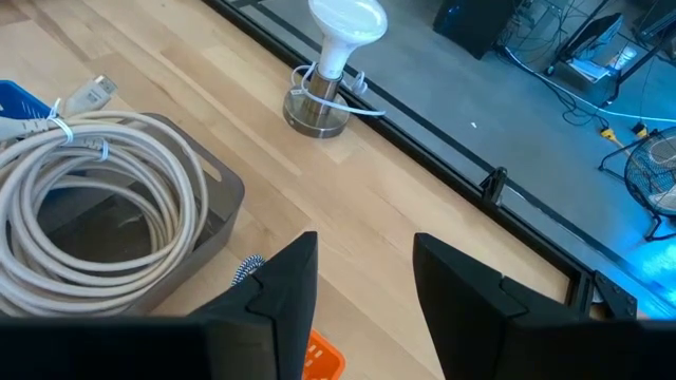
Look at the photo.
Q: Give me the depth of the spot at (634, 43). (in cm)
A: 274.2 centimeters.
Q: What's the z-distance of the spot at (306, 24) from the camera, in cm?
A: I'd say 223.4 centimeters.
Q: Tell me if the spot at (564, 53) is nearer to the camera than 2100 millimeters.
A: No.
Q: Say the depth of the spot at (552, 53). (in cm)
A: Roughly 285.9 centimeters from the viewpoint.
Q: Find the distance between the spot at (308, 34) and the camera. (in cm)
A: 218.4 centimeters, roughly.
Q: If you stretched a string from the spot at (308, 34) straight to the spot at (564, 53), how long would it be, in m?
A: It's about 2.145 meters.
